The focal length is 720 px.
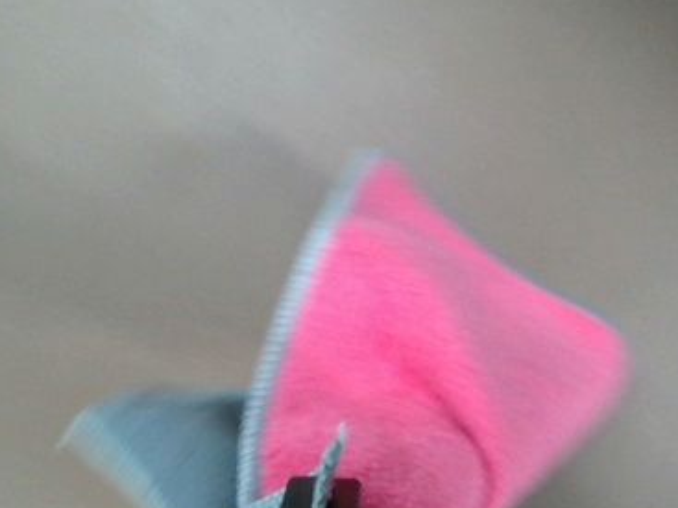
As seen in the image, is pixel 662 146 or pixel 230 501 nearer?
pixel 230 501

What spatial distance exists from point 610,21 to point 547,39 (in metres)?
0.03

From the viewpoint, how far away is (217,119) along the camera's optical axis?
381mm

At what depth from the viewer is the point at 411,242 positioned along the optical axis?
0.24 meters

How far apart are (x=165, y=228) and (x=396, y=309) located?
0.21 m

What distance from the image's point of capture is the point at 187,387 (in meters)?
0.39

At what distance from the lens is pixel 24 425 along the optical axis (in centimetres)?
39.6

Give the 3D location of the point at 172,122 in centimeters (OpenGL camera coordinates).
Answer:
(-8.8, 6.9, -38.3)

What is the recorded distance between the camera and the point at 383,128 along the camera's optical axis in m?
0.37

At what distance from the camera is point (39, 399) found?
1.294 ft

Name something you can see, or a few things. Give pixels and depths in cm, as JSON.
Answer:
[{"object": "cloth", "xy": [425, 372], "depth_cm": 20.4}]

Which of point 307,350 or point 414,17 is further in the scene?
point 414,17

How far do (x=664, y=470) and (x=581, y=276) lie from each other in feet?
0.37

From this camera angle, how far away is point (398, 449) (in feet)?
0.61

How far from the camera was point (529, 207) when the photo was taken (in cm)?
36.9

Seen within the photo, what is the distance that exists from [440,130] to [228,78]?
0.12 metres

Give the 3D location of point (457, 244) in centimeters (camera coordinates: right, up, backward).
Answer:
(5.8, 0.5, -34.9)
